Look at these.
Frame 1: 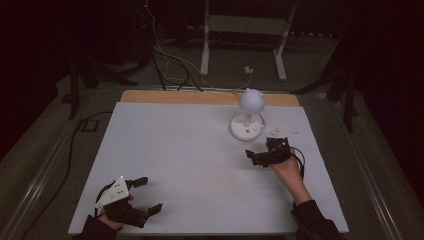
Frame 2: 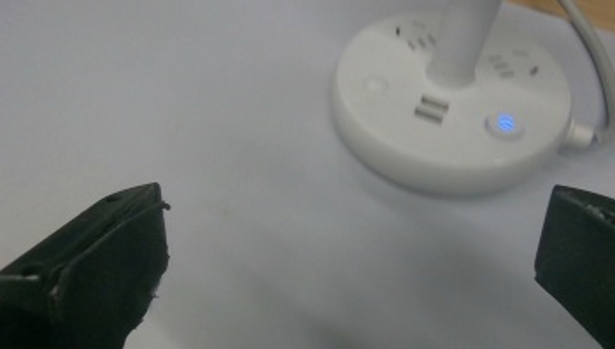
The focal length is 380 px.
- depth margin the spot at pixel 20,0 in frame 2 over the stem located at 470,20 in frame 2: 14.2 centimetres
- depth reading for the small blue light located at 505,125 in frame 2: 17.1 centimetres
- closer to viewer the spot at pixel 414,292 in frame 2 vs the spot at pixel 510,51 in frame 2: the spot at pixel 414,292 in frame 2
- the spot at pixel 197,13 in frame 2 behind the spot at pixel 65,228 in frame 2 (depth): 21.5 centimetres
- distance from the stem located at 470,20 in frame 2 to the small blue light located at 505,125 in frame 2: 4.9 centimetres
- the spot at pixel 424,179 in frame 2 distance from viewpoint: 17.2 centimetres
